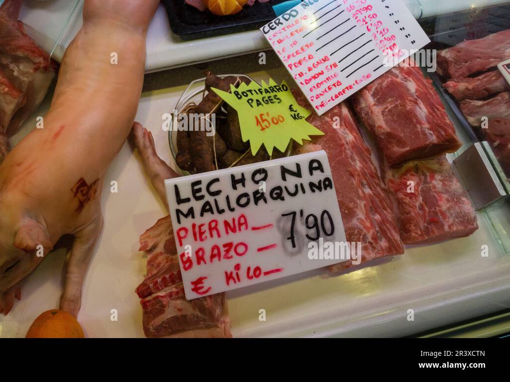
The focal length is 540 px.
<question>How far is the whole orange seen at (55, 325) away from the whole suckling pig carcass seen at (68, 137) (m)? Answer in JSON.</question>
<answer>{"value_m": 0.239}</answer>
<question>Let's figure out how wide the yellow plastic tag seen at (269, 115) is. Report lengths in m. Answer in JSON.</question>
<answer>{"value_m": 0.114}</answer>
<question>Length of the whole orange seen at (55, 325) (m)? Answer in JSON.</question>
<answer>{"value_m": 0.063}</answer>
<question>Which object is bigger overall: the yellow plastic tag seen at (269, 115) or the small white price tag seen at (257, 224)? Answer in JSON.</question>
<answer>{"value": "small white price tag"}</answer>
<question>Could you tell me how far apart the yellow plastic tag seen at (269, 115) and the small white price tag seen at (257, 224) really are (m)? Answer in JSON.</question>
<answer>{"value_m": 0.173}</answer>
